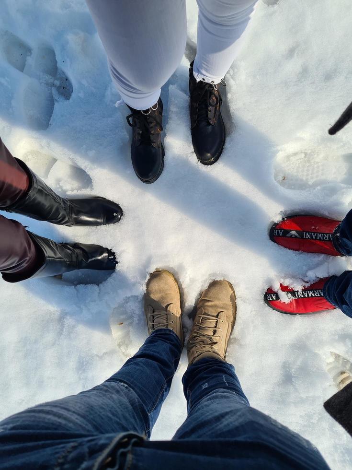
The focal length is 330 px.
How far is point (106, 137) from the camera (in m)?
0.99
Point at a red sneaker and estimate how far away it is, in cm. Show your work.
Pixel: (306, 234)
Endpoints: (270, 229), (332, 237)
Size in the image = sqrt((332 - 270)**2 + (237 - 229)**2) = 63 px
True size ~ 17.9 cm
Depth = focal length * true size / size in the image = 330 * 17.9 / 63 = 93.8 cm
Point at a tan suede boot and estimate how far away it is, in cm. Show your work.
Pixel: (212, 322)
Endpoints: (202, 358), (225, 280)
Size in the image = sqrt((225 - 202)**2 + (358 - 280)**2) = 81 px
True size ~ 23.0 cm
Depth = focal length * true size / size in the image = 330 * 23.0 / 81 = 93.7 cm
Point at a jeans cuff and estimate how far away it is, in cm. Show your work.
Pixel: (168, 332)
Endpoints: (155, 329), (183, 345)
Size in the image = sqrt((183 - 155)**2 + (345 - 329)**2) = 32 px
True size ~ 8.7 cm
Depth = focal length * true size / size in the image = 330 * 8.7 / 32 = 89.7 cm
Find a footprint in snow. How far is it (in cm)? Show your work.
Pixel: (57, 171)
Endpoints: (22, 154), (90, 188)
Size in the image = sqrt((90 - 22)**2 + (188 - 154)**2) = 76 px
True size ~ 23.7 cm
Depth = focal length * true size / size in the image = 330 * 23.7 / 76 = 102.9 cm
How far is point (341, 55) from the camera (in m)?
0.95
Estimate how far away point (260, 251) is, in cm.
97.2
